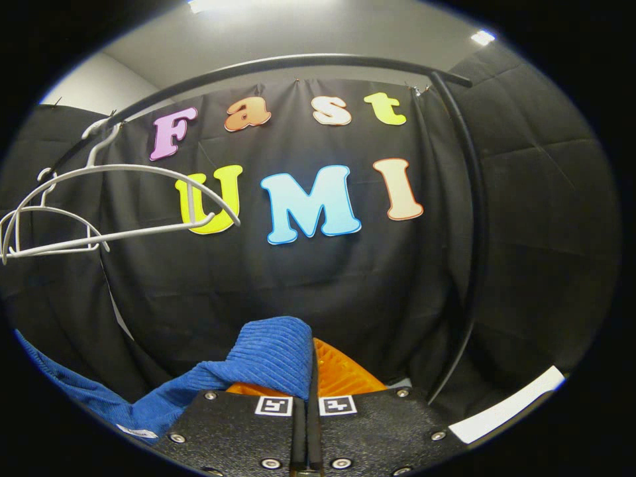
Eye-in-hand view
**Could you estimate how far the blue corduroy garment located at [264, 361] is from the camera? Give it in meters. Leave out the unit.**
0.090

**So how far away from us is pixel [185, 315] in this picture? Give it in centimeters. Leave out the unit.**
73.5

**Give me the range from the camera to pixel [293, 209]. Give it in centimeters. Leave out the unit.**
84.4

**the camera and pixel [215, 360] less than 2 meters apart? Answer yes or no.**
yes

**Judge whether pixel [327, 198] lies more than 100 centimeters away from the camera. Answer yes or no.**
no

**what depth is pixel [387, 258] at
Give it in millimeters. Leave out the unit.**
868

